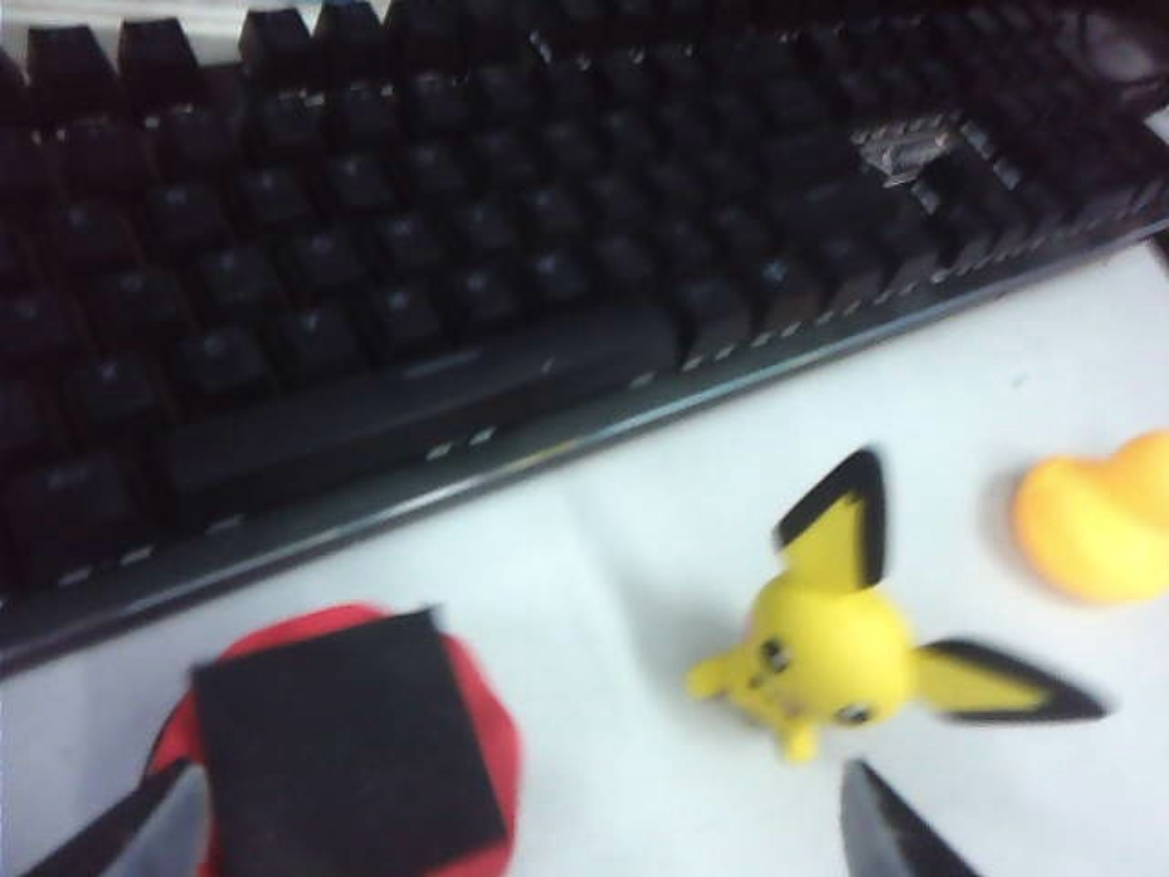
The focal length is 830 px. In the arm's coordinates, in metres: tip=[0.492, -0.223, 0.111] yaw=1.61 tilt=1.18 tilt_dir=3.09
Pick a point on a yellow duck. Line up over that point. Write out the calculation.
Yellow duck: pixel (1089, 516)
Where the gripper would land: (496, 818)
Offset right in the picture ≈ 0.149 m
Offset up in the picture ≈ 0.089 m
Picture right, in the arm's axes = (cos(yaw), sin(yaw)) = (cos(1.61), sin(1.61)) = (-0.039, 0.999)
Picture up, in the arm's axes = (-sin(yaw), cos(yaw)) = (-0.999, -0.039)
Move = offset right × picture right + offset up × picture up = 0.149 × (-0.039, 0.999) + 0.089 × (-0.999, -0.039) = (-0.095, 0.145) m
Target = tip + move = (0.492, -0.223) + (-0.095, 0.145) = (0.397, -0.078) m
Distance to move = √((-0.095)² + 0.145²) = 0.173 m
Already lined up (within 0.02 m)? 0.173 ≥ 0.02, so no
